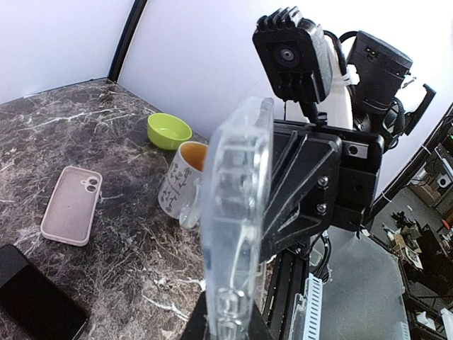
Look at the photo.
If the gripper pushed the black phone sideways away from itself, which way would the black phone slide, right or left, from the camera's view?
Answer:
Left
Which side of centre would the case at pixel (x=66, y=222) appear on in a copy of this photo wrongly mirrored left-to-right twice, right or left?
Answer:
Left
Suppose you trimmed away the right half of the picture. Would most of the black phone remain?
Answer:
Yes
